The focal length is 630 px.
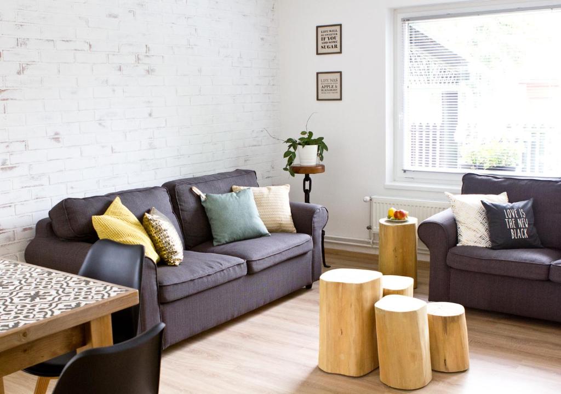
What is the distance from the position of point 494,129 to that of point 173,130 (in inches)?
103

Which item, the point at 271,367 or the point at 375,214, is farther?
the point at 375,214

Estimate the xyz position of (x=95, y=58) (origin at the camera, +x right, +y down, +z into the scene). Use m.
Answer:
(-1.26, -0.95, 4.28)

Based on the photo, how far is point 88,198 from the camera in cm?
399

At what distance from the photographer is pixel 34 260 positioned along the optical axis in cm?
383

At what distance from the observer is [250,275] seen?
4.26 metres

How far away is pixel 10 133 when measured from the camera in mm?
3801

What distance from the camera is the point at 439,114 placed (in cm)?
541

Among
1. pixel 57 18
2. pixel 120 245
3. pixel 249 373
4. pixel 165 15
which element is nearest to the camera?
pixel 120 245

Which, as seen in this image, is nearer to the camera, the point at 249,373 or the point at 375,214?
the point at 249,373

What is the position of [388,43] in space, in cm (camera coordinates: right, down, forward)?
(95, -134, 549)

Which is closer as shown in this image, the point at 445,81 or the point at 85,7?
the point at 85,7

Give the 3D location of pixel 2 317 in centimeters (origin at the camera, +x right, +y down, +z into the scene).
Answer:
(-90, 39, 204)

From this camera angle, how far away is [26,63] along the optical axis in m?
3.86

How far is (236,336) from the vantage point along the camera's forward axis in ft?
13.0

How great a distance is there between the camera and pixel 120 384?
1.78m

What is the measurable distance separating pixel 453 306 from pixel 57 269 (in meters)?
2.28

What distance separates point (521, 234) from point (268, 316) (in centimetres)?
180

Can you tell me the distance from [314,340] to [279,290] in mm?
722

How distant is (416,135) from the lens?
5.57m

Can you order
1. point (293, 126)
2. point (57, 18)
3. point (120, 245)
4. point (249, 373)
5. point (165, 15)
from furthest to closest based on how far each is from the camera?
point (293, 126) → point (165, 15) → point (57, 18) → point (249, 373) → point (120, 245)

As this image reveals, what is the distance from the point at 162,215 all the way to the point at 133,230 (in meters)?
0.41

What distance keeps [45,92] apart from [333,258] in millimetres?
2944
